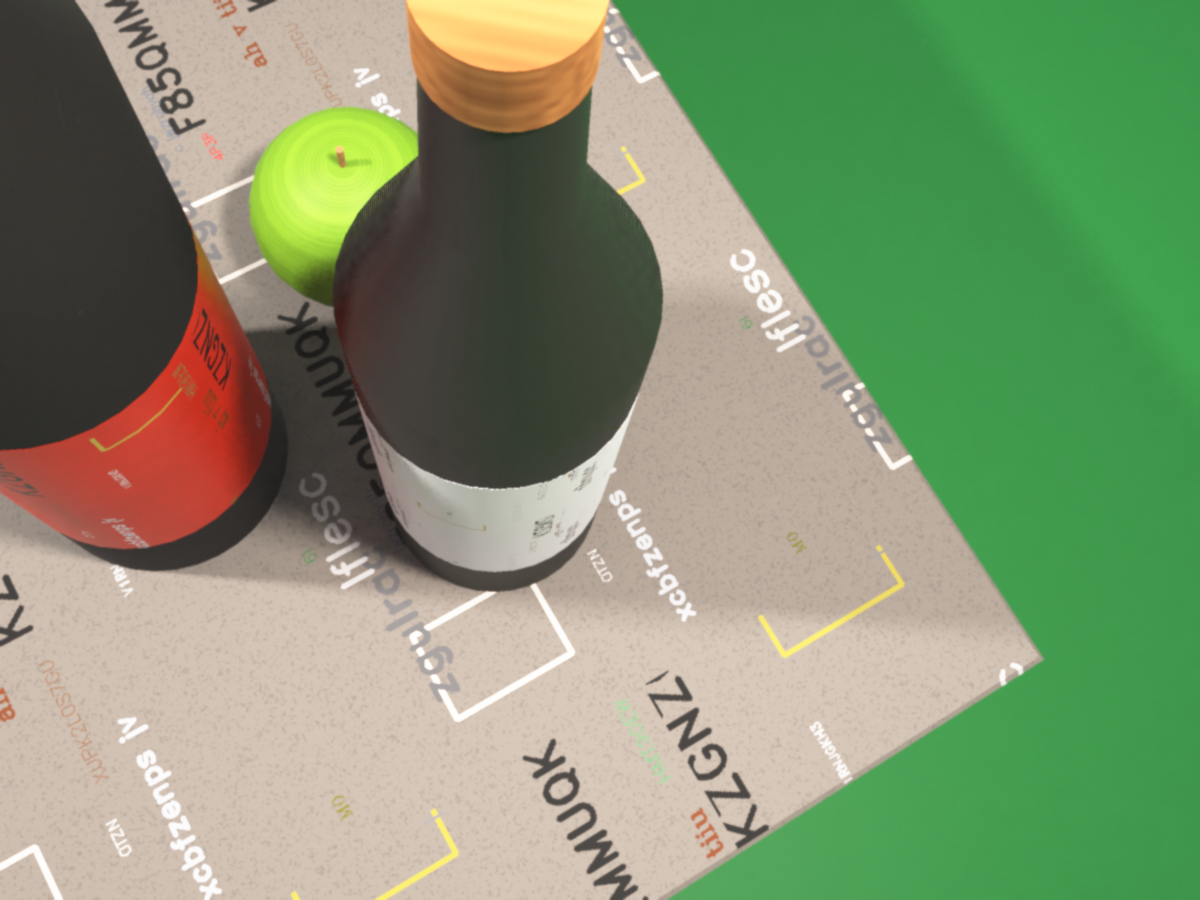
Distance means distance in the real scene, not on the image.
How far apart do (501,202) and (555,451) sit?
8.7 cm

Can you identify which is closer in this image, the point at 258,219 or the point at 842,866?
the point at 258,219

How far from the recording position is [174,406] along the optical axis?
338 millimetres

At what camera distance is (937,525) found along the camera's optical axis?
1.601 feet

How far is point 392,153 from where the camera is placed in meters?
0.44

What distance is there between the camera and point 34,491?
349mm

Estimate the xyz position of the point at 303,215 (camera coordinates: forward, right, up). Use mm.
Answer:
(435, -99, 79)

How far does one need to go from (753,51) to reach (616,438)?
1116mm

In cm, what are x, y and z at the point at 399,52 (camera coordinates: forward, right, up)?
(52.4, -8.1, 16.0)

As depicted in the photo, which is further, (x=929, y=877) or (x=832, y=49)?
(x=832, y=49)

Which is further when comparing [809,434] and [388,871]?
[809,434]

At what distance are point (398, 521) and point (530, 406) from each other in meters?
0.17

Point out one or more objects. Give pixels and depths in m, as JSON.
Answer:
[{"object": "bottle", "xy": [498, 297], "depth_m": 0.253}]

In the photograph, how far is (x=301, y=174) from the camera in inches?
17.15

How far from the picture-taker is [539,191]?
22.3 cm

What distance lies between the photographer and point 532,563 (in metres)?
0.43

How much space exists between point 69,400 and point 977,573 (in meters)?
0.33

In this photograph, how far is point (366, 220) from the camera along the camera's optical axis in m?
0.28
